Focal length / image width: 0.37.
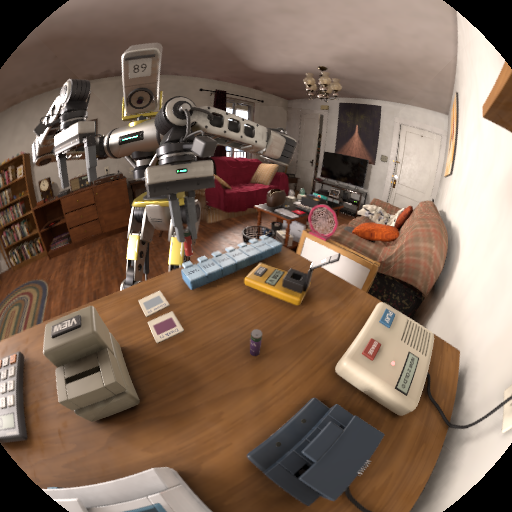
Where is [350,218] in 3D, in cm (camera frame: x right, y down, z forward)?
(178.6, -70.9, 326.4)

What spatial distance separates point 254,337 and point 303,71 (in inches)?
134.27

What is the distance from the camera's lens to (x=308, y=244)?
964 mm

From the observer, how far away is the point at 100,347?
15.3 cm

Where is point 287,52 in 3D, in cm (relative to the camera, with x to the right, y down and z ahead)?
(38.9, -251.2, 136.7)

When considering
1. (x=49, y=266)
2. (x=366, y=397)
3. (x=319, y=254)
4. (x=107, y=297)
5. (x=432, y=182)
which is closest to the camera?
(x=366, y=397)

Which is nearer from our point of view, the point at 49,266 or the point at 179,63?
the point at 49,266

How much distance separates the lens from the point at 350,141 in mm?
2969

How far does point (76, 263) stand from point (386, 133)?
5118 mm

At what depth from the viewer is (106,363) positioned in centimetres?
14.2

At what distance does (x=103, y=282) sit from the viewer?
1.37 m

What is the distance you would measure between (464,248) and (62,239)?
12.364 feet

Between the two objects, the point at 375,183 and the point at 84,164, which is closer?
the point at 84,164

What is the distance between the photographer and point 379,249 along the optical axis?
3.027 feet

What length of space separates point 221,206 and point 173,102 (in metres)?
2.36

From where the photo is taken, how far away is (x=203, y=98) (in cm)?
247.0

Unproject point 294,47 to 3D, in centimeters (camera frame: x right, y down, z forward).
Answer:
(44.7, -242.1, 122.4)

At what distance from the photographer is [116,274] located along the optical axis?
4.896 feet

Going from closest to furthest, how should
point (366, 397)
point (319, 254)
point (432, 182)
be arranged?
point (366, 397) → point (319, 254) → point (432, 182)

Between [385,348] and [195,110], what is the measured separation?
17.95 inches

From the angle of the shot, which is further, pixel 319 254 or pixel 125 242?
pixel 125 242

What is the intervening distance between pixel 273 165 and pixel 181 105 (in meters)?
3.29

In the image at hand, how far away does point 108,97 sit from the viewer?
4.856ft
